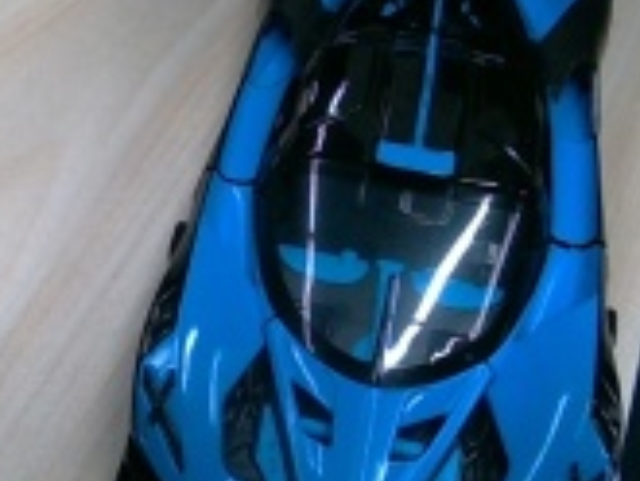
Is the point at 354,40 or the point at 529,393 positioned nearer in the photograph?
the point at 529,393

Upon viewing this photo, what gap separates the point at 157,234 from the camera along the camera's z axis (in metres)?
0.156

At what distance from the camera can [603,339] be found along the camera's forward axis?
0.128m

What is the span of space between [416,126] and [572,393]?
4.8 centimetres

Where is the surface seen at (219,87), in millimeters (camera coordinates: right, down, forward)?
(-22, -33, 182)

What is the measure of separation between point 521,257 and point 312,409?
4.0 cm

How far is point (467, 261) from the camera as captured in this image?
0.129 m

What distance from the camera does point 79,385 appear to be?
0.441 feet

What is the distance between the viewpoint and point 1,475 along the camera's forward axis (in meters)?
0.123

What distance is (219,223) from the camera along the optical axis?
0.131 m

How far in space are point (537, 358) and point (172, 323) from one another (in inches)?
2.03

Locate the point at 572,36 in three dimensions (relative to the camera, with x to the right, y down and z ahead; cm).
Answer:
(4.3, -3.5, 15.8)

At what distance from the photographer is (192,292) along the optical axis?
4.88 inches

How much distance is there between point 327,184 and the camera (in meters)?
0.133

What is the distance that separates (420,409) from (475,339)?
0.014m

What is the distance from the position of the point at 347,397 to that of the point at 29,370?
5.5cm

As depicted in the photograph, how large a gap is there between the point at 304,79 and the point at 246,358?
0.172 ft

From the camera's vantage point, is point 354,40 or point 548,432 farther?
point 354,40

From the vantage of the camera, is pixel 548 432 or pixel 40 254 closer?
pixel 548 432

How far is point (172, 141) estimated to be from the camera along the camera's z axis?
0.560 feet

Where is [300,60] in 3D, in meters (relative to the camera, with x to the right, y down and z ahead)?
(-0.004, -0.031, 0.150)
